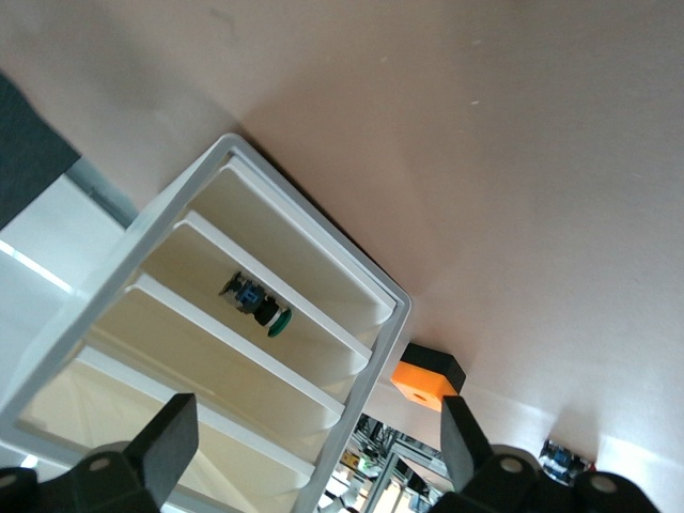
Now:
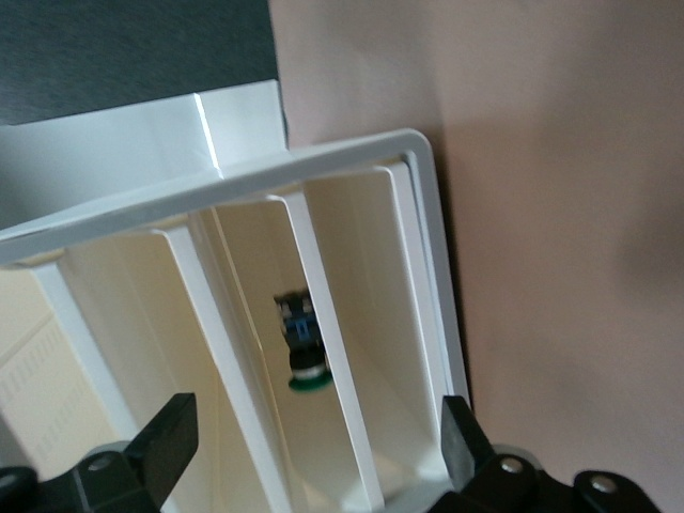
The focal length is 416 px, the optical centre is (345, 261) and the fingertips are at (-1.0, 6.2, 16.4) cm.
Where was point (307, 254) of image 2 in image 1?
[221, 242]
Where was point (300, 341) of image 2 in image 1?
[255, 303]
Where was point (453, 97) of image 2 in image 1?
[232, 103]
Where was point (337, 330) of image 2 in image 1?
[274, 276]
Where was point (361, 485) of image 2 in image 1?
[355, 356]
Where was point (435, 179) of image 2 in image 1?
[257, 152]
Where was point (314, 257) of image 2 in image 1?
[226, 240]
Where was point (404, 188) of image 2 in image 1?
[245, 170]
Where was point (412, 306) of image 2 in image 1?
[306, 237]
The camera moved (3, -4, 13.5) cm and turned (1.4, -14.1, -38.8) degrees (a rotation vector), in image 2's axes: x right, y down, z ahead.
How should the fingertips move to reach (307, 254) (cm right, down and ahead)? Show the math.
In image 1: (221, 242)
Lens distortion: small
With the camera's turn undone = (221, 242) rotated by (-1.4, 14.1, 38.8) degrees = (354, 214)
Shift in x = 354 - 307 = 47 px
Pixels from centre = 354 - 345 = 9 px
Depth = (focal length * move right - pixels from centre * move ahead) / shift = (416 * 3 - 9 * 13.5) / 47 = (1248 - 121.5) / 47 = 1126.5 / 47 = 24.0 cm
Right of the camera = (x - centre x) * depth / focal length = (307 - 345) * 24.0 / 416 = -2.2 cm
Down from the camera = (y - centre y) * depth / focal length = (254 - 261) * 24.0 / 416 = -0.4 cm
From the fingertips = (right, down, depth) - fingertips = (-2.2, -0.4, 24.0) - (-1.0, 6.2, 16.4) = (-1.2, -6.6, 7.6) cm
Between the fingers? no
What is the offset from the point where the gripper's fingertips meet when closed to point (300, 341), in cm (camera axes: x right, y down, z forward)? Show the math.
In image 1: (255, 303)
Lens distortion: small
With the camera's turn undone = (255, 303) rotated by (-1.4, 14.1, 38.8) degrees = (342, 280)
Shift in y = 280 - 341 = -61 px
Pixels from centre = 280 - 261 = 19 px
Depth = (focal length * move down - pixels from centre * move ahead) / shift = (416 * (-4) - 19 * 13.5) / (-61) = (-1664 - 256.5) / (-61) = -1920.5 / (-61) = 31.5 cm
Right of the camera = (x - centre x) * depth / focal length = (300 - 345) * 31.5 / 416 = -3.4 cm
Down from the camera = (y - centre y) * depth / focal length = (341 - 261) * 31.5 / 416 = 6.1 cm
From the fingertips = (right, down, depth) - fingertips = (-3.4, 6.1, 31.5) - (-1.0, 6.2, 16.4) = (-2.4, -0.1, 15.1) cm
Between the fingers? no
